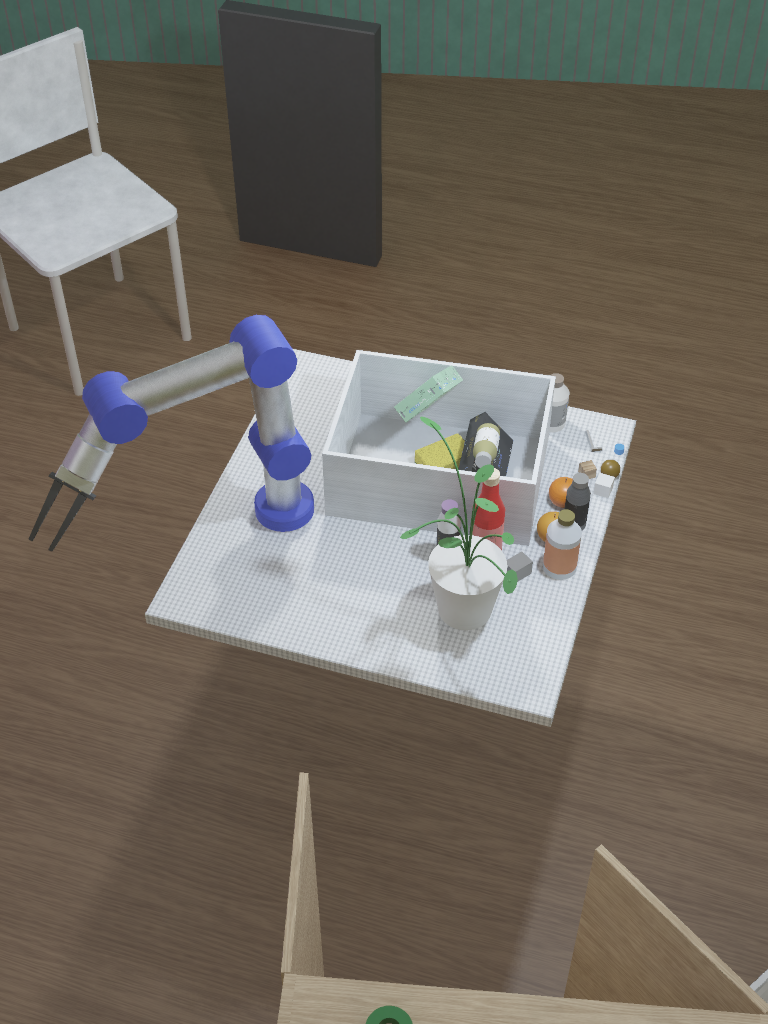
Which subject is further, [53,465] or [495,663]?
[53,465]

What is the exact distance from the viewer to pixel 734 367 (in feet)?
13.779

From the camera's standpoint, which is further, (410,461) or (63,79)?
(63,79)

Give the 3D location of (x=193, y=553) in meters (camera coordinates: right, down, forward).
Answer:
(-0.363, 0.079, 2.685)

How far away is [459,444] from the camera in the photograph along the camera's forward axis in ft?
9.274

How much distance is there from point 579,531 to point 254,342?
68.5 cm

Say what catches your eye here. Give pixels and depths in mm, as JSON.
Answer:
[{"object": "bottle", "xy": [486, 444], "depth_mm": 2675}]

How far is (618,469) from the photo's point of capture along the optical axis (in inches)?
109.93

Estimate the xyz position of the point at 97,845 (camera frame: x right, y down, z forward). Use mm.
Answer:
(-635, 739, 3126)

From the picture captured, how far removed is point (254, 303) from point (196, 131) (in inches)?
39.87

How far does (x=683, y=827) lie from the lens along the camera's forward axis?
10.342ft

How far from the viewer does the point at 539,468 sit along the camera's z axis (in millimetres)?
2635

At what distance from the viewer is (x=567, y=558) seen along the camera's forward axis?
259.5 cm

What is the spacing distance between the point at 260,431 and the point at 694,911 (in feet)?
4.625

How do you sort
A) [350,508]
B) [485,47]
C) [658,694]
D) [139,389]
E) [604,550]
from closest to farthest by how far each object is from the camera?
[139,389] < [350,508] < [658,694] < [604,550] < [485,47]

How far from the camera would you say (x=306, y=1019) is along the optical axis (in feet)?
6.404

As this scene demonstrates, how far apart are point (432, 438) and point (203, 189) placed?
2274 millimetres

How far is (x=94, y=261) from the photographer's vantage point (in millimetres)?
4557
